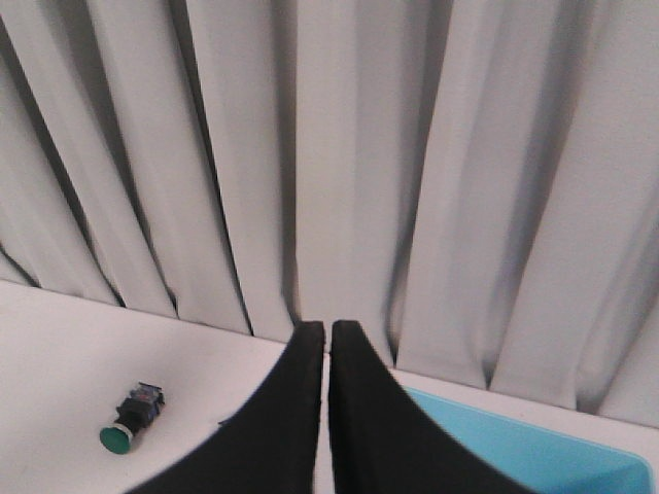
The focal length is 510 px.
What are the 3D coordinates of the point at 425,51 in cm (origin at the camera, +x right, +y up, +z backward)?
(8.5, 15.6, -43.3)

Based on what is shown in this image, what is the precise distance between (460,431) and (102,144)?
49.6cm

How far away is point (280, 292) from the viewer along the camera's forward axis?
0.640m

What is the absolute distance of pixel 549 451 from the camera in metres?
0.487

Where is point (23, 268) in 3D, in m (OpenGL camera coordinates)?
(-0.487, -0.053, -0.822)

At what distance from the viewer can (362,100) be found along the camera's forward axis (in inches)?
17.44

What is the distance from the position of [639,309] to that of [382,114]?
331 mm

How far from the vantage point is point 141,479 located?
0.561 metres

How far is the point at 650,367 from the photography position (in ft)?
1.741

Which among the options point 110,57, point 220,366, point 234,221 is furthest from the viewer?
point 220,366

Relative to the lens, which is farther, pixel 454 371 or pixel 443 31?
pixel 454 371

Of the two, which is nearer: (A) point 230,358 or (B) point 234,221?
(B) point 234,221

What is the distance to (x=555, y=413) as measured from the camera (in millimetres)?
613

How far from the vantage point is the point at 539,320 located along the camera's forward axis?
53.6cm

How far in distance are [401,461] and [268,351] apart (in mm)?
665

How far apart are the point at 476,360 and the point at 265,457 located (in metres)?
0.606

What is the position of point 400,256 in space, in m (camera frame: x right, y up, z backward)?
(0.082, -0.024, -0.564)

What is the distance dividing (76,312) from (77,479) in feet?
0.944

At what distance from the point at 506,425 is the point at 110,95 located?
528 millimetres

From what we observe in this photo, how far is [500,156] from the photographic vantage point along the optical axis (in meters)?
0.452

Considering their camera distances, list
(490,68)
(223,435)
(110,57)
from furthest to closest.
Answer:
(110,57) > (490,68) > (223,435)

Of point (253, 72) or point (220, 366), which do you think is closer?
point (253, 72)

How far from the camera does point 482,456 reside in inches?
20.68
